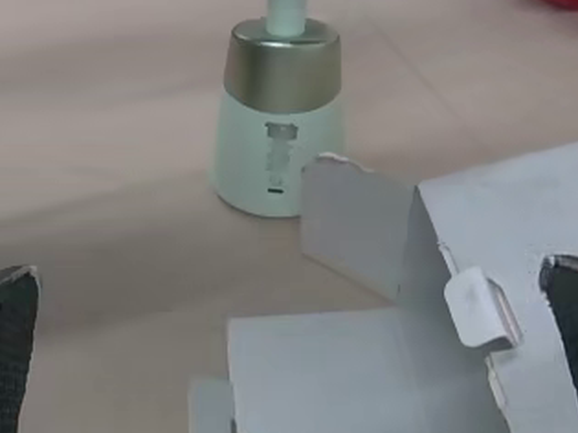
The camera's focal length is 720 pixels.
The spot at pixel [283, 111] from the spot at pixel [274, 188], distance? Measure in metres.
0.045 m
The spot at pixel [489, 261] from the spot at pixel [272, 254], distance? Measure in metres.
0.142 m
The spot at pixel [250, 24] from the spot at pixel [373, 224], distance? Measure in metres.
0.123 m
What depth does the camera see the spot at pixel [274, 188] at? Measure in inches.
15.4 in
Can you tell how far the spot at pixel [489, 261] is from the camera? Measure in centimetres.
27.2 cm
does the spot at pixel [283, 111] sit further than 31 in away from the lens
no
